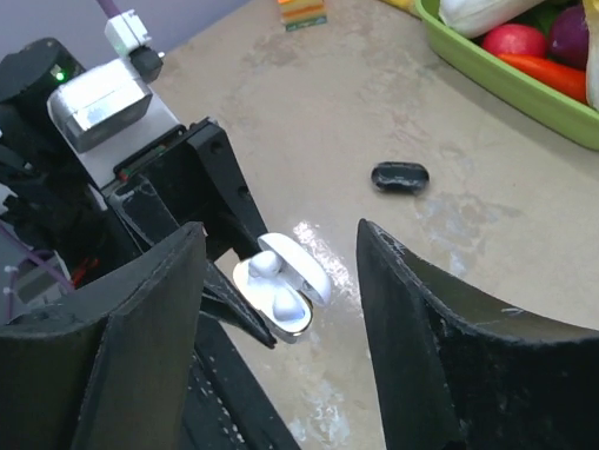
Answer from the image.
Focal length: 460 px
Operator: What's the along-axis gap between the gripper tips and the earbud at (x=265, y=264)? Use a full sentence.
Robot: Only counting the approach direction, the earbud at (x=265, y=264) is forward of the fingertip plane by 40 mm.
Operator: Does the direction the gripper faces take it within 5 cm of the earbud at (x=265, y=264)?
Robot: No
